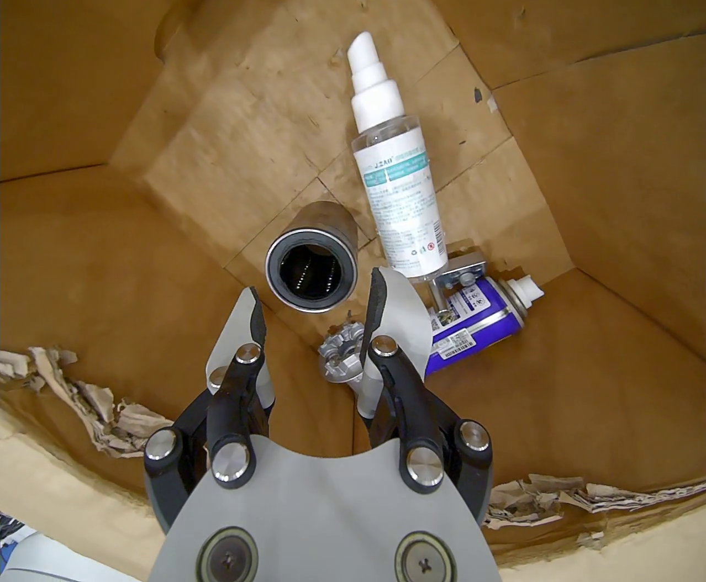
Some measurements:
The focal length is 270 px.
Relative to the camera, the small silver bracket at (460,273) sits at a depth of 19.0 centimetres.
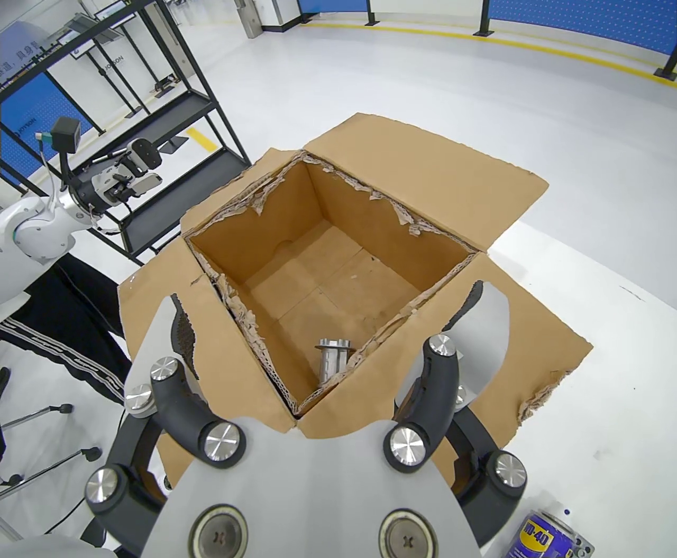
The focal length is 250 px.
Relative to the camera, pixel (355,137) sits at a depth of 38.0 centimetres.
